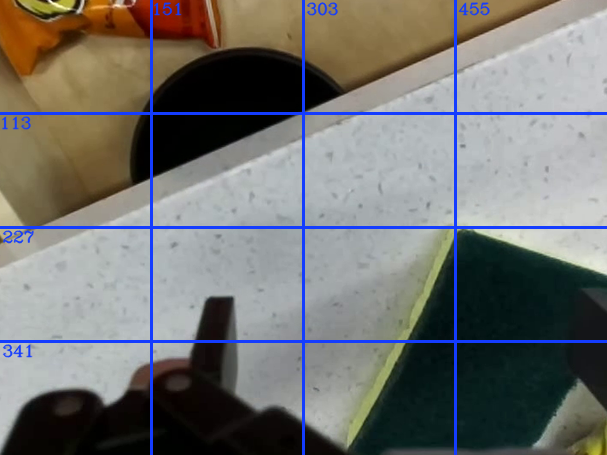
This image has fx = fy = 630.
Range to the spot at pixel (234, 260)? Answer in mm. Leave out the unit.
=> 232
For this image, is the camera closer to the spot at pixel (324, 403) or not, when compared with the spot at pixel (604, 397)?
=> no
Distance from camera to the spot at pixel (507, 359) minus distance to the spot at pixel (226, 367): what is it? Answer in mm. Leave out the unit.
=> 113
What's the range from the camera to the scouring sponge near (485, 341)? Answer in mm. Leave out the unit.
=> 241
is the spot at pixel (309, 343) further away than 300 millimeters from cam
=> no
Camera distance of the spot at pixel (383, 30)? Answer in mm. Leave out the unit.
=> 353
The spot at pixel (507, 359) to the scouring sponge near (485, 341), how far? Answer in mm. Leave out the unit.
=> 12
